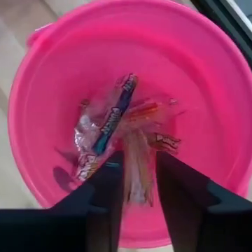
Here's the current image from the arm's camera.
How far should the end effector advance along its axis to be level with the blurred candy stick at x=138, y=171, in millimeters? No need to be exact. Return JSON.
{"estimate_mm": 85}
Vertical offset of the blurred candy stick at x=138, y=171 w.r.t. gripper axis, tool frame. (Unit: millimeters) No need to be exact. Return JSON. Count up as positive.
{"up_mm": -58}
